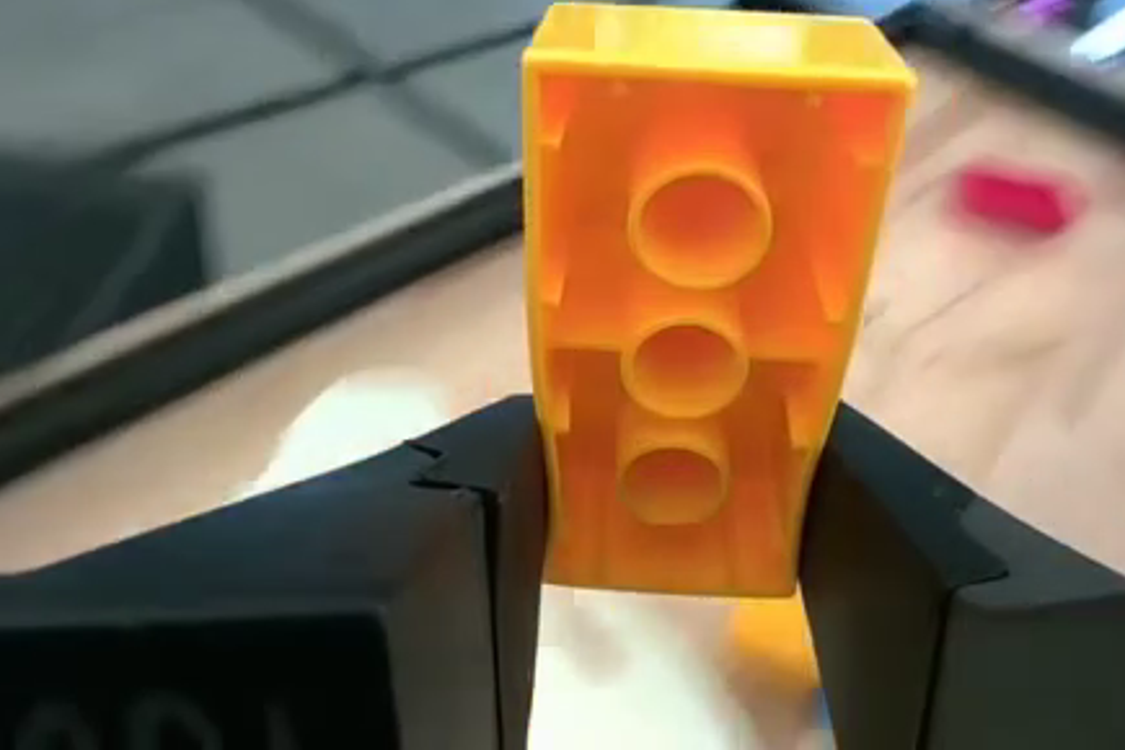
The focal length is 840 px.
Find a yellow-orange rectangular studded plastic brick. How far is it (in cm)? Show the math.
Position in the image: (715, 117)
Opposite edges: (528, 292), (858, 309)
Size in the image = √((858 − 528)² + (309 − 292)²) = 330 px
Actual size ≈ 3.1 cm
Distance from the camera = focal length × actual size ÷ size in the image = 840 × 3.1 ÷ 330 = 7.9 cm
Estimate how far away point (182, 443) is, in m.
0.299
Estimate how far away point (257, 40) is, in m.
2.234
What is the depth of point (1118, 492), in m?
0.352
